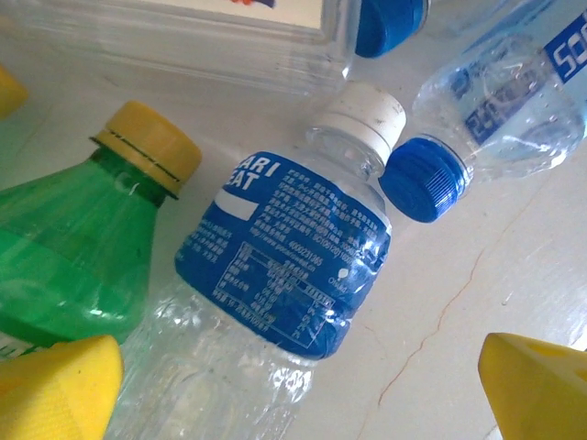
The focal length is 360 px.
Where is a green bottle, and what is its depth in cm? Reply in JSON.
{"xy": [78, 225], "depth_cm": 10.1}
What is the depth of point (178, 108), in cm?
14.8
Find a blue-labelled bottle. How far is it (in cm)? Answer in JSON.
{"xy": [280, 263], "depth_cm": 10.0}
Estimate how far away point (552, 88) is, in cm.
13.0
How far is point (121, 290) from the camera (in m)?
0.106
